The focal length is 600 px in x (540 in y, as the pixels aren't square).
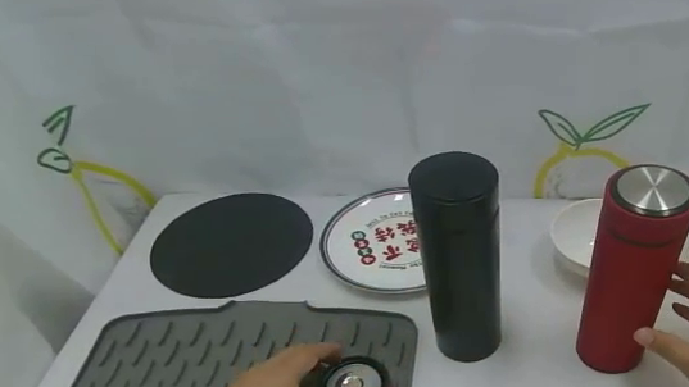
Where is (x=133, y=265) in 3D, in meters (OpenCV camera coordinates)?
(-0.229, 0.093, 0.737)

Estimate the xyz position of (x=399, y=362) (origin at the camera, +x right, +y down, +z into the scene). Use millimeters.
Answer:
(49, 177, 558)

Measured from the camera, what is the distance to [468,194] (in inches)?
16.51

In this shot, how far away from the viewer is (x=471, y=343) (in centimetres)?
53.2

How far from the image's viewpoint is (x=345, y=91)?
681 millimetres

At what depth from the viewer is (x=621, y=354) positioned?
479 mm

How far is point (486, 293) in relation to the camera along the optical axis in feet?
1.617

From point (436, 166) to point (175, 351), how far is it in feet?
1.178

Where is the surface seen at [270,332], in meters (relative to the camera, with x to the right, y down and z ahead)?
(-0.074, 0.155, 0.622)

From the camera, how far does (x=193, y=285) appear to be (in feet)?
3.264

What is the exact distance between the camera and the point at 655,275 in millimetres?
421

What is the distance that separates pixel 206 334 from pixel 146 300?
9.1 cm

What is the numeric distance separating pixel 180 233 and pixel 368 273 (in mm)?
423

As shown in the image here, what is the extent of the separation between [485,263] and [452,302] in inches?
2.10

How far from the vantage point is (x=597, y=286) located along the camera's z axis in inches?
17.76

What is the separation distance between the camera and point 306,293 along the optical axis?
65.1 centimetres
